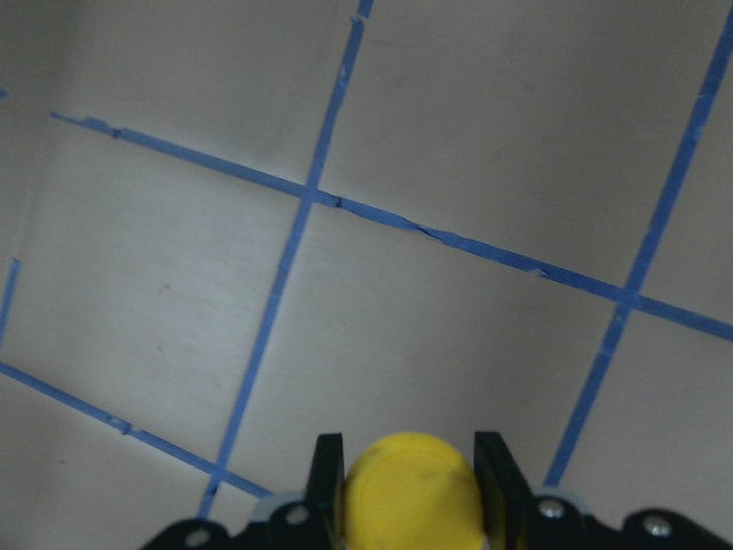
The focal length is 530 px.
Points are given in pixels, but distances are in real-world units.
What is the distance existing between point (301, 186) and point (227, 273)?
9.3cm

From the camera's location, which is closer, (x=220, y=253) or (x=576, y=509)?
(x=576, y=509)

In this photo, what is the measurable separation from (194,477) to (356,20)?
0.386 m

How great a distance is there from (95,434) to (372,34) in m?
0.406

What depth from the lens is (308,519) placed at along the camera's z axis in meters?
0.111

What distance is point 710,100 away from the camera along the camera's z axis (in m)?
0.336

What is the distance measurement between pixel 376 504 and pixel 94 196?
414 millimetres

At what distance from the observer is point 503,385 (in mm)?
379

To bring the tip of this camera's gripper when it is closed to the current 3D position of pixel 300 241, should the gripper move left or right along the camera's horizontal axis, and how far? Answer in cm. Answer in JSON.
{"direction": "left", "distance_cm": 6.4}

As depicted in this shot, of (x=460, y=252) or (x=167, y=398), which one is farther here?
(x=167, y=398)

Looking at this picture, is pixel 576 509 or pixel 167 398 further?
pixel 167 398

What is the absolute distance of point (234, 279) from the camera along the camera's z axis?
0.426 meters

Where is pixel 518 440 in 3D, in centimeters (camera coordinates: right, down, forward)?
(10.6, 11.8, 37.8)

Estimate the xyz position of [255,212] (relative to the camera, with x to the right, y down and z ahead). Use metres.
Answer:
(-0.089, -0.049, 0.418)

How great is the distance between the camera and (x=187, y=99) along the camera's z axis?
0.428 m

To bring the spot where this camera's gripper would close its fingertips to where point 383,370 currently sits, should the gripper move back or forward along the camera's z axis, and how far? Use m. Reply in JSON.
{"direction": "forward", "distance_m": 0.240}

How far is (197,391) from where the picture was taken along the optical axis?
0.440 m

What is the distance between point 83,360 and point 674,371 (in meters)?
0.467

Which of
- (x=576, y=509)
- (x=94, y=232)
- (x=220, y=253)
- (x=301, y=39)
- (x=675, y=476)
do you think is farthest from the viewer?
(x=94, y=232)

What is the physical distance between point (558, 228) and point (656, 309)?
0.083 meters

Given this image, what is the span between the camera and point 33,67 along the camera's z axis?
46.3 centimetres

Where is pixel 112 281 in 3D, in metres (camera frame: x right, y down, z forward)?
(-0.218, 0.005, 0.454)

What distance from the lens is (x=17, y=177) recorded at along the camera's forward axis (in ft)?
1.553

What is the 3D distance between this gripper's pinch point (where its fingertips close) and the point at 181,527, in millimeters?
74

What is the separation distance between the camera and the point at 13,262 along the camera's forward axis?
1.574 ft

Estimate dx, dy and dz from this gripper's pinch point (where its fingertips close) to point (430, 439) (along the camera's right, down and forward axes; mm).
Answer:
(6, -11, -9)

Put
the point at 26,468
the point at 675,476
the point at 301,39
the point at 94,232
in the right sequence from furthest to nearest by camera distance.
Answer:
the point at 26,468 → the point at 94,232 → the point at 301,39 → the point at 675,476
